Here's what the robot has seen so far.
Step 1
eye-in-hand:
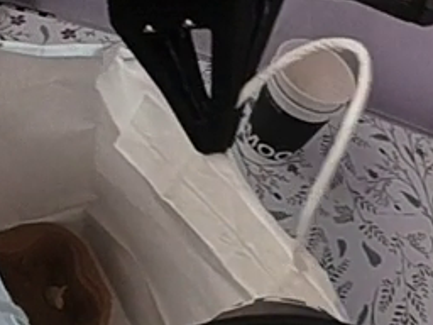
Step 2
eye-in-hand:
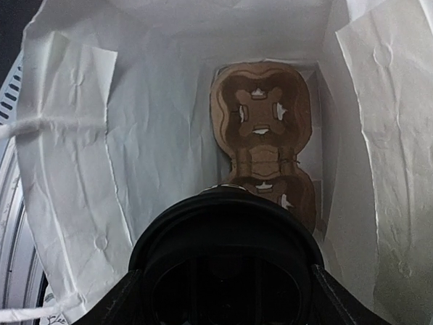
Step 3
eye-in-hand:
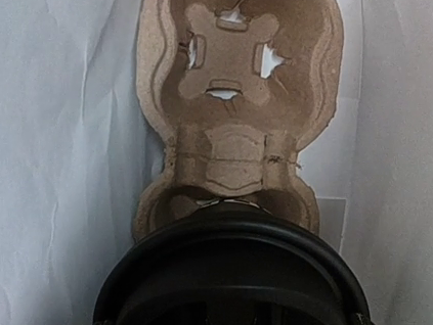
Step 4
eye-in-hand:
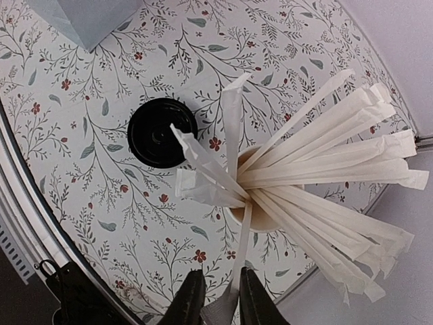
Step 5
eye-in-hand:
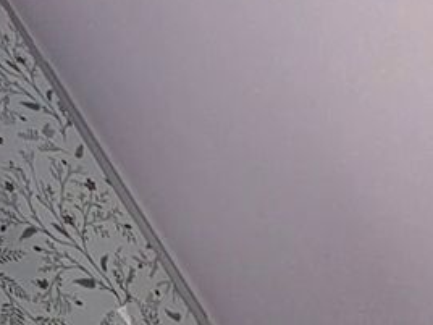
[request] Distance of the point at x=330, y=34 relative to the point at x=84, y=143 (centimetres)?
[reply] roughly 40.0 centimetres
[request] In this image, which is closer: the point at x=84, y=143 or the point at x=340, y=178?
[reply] the point at x=340, y=178
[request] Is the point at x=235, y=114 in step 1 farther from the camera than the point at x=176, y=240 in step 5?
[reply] nope
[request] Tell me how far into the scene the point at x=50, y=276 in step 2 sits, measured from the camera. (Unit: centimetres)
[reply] roughly 23.4 centimetres
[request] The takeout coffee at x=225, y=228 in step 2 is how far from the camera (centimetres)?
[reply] roughly 8.6 centimetres
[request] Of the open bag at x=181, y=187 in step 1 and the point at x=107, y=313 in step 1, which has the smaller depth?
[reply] the open bag at x=181, y=187 in step 1
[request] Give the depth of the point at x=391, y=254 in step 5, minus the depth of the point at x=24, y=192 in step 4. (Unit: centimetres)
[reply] 33.8 centimetres
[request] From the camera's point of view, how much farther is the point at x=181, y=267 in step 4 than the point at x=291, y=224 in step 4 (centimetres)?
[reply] roughly 12.8 centimetres
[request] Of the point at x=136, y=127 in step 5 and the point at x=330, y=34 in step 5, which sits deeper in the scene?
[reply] the point at x=136, y=127 in step 5
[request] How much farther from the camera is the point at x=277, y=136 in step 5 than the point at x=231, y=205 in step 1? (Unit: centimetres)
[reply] 38.3 centimetres
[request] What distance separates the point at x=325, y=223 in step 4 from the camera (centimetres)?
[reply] roughly 16.4 centimetres
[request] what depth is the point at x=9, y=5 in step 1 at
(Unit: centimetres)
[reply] roughly 65.0 centimetres
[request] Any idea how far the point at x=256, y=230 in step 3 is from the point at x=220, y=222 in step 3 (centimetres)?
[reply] roughly 1.0 centimetres
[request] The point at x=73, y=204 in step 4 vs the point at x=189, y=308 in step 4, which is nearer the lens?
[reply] the point at x=189, y=308 in step 4
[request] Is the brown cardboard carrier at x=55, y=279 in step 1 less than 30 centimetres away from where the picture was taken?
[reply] nope
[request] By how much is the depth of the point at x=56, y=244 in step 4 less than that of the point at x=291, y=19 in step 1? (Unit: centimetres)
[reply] 45.1 centimetres
